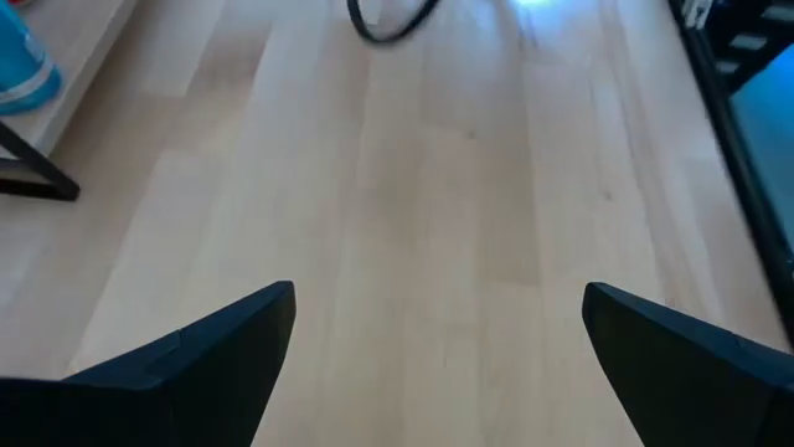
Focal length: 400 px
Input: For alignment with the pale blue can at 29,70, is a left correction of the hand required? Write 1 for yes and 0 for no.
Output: 1
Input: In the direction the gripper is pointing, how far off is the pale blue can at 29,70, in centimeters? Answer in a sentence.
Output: The remaining forward travel before the fingers are even with the pale blue can at 29,70 is 14 cm.
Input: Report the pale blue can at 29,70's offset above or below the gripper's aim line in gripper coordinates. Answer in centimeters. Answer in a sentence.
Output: For the arm to point straight at the pale blue can at 29,70, its up/down shift in the gripper's frame is 6 cm up.
